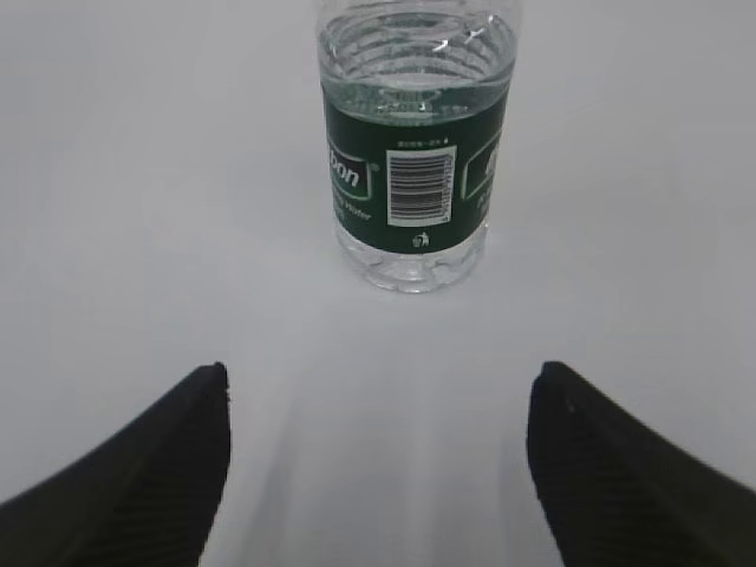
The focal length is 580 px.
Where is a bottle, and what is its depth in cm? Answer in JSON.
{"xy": [414, 142], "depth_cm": 17.0}
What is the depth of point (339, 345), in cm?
20.8
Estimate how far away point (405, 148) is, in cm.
17.2
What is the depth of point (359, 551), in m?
0.159
